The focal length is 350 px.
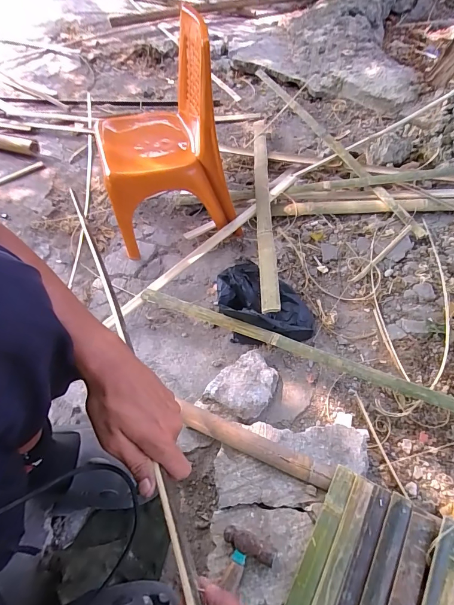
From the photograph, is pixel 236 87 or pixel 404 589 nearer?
pixel 404 589

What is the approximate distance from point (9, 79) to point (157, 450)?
2069mm

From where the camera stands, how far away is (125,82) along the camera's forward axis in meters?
1.66

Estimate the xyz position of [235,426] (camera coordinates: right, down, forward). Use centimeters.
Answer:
(1.8, 21.0, 57.8)

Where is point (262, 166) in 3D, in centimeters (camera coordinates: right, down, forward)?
(10.9, -39.1, 100.6)

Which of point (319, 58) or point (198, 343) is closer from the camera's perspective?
point (198, 343)

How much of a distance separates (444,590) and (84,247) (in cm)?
105.0

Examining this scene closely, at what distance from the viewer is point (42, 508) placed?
1.994 feet

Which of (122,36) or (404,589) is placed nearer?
(404,589)

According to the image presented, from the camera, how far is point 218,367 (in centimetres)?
72.1

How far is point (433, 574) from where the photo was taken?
43.7cm

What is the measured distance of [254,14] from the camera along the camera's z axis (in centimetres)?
218.4

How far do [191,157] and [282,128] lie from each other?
1.867 ft

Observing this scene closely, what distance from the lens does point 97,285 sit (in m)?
0.90

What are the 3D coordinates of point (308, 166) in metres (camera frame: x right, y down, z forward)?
(0.246, -0.402, 1.019)

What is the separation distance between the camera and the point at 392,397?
637 mm

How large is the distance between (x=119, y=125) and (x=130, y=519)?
0.90 m

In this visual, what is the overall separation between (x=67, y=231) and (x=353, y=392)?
902 millimetres

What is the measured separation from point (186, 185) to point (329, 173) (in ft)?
1.50

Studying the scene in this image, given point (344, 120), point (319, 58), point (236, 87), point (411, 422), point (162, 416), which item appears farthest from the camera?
point (236, 87)

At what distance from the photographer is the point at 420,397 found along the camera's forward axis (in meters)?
0.58

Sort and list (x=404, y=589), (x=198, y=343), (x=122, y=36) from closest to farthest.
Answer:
(x=404, y=589), (x=198, y=343), (x=122, y=36)

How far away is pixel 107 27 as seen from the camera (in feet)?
6.98
